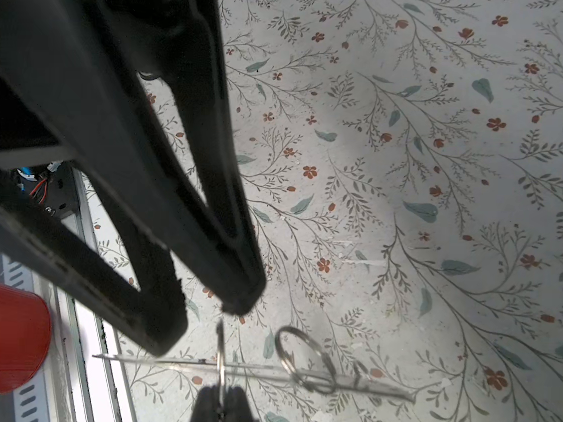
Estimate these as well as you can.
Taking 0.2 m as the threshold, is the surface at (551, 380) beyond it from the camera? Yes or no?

Yes

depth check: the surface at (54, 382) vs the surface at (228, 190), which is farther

The surface at (54, 382)

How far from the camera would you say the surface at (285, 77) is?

About 0.458 m

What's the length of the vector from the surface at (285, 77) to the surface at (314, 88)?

About 0.043 m

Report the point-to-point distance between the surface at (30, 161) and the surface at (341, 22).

About 0.491 m

